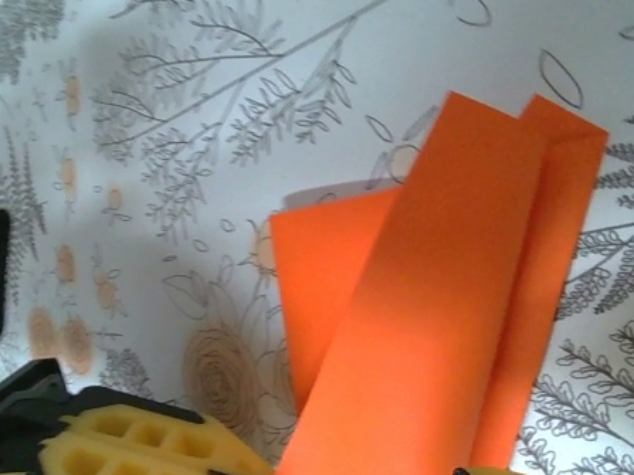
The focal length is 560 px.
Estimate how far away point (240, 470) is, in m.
0.14
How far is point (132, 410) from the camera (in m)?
0.16
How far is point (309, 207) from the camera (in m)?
0.15
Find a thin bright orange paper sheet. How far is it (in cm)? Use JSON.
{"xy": [421, 288], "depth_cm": 10.8}
